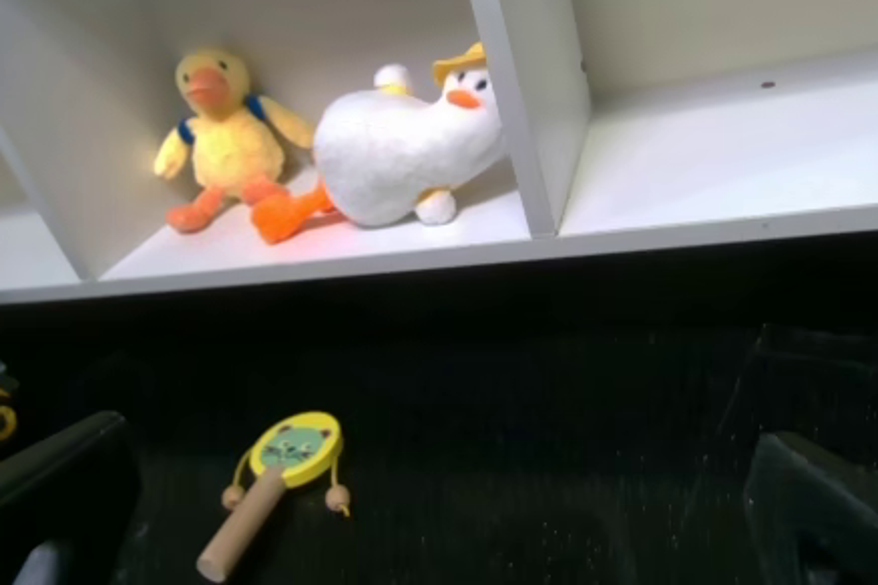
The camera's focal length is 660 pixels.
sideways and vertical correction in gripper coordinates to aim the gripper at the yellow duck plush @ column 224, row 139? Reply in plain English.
Move the gripper 16.8 cm to the left and 9.2 cm down.
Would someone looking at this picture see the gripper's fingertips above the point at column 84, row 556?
Yes.
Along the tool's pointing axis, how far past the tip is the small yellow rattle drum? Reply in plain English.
The small yellow rattle drum: 16.9 cm.
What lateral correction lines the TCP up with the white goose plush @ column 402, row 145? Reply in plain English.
3.0 cm to the left or so.
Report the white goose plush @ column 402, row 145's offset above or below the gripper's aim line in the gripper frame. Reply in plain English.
In the gripper's frame, the vertical correction needed to align with the white goose plush @ column 402, row 145 is 5.3 cm down.
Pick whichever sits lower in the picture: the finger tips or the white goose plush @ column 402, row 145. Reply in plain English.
The finger tips are lower in the picture.
